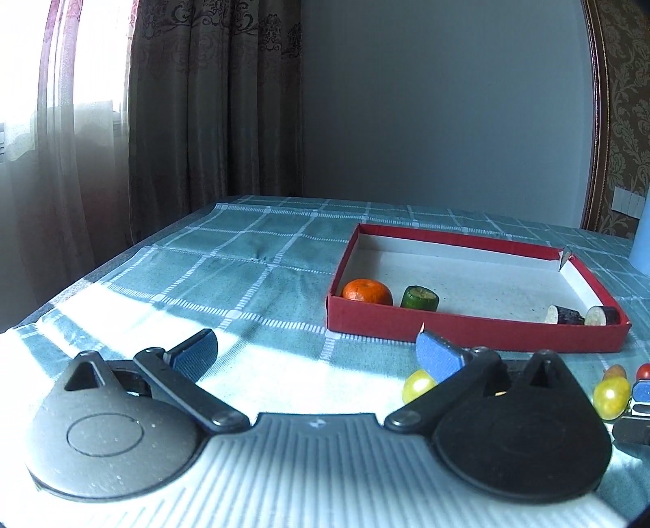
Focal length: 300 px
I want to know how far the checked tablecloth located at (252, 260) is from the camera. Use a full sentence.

By my estimate, the checked tablecloth located at (252, 260) is 0.366 metres from the camera.

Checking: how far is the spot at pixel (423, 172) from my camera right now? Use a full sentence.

In this image, the depth of the spot at pixel (423, 172) is roughly 1.126 metres.

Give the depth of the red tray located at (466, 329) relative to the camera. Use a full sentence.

Seen from the camera, the red tray located at (466, 329) lies at a depth of 0.209 metres.

